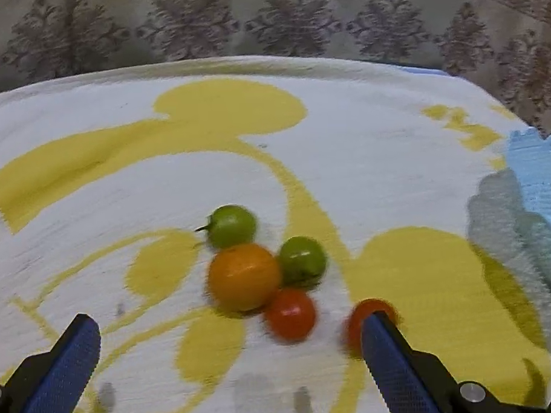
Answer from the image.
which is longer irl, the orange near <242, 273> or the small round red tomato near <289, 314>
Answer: the orange
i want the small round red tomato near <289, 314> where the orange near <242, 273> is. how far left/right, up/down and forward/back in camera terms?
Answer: left: 0.9 in; up: 0.8 in; forward: 0.3 in
